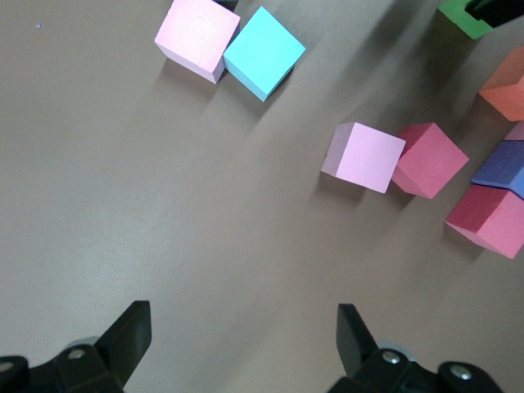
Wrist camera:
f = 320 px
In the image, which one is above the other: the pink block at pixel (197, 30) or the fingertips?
In the image, the pink block at pixel (197, 30) is above the fingertips.
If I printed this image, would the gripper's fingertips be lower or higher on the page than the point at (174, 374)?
In the image, the gripper's fingertips appear higher than the point at (174, 374).
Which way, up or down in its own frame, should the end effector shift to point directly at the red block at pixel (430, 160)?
To aim directly at the red block at pixel (430, 160), the end effector must shift, in its own frame, up.
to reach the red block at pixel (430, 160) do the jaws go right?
yes
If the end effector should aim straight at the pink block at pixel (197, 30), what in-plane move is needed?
5.4 cm left and 21.3 cm up in the gripper frame.
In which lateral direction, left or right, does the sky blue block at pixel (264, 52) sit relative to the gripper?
The sky blue block at pixel (264, 52)? right.
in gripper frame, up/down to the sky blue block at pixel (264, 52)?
Shift 19.3 cm up to line up.
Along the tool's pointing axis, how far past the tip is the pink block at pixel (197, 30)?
About 16.0 cm along the axis.
